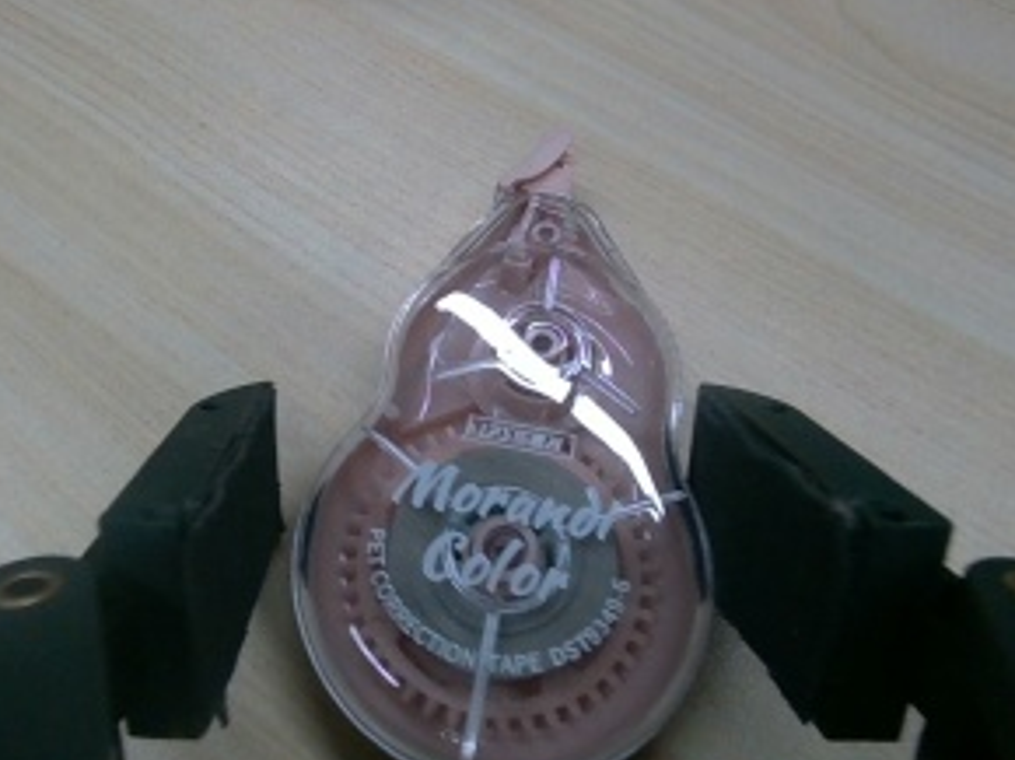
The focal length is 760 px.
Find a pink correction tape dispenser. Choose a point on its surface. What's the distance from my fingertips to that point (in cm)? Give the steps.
Where the fingertips would meet: pixel (478, 432), depth ≈ 11.2 cm
Pink correction tape dispenser: pixel (498, 562), depth ≈ 7.9 cm
Forward = object depth - fingertip depth = 7.9 - 11.2 = -3.3 cm
Right of the fingertips ≈ -0.1 cm
Down from the fingertips ≈ 1.1 cm
Total distance = √(forward² + right² + down²) = √((-3.3)² + (-0.1)² + 1.1²) = 3.5 cm
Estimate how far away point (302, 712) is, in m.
0.100
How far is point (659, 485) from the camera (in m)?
0.084
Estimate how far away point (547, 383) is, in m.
0.087
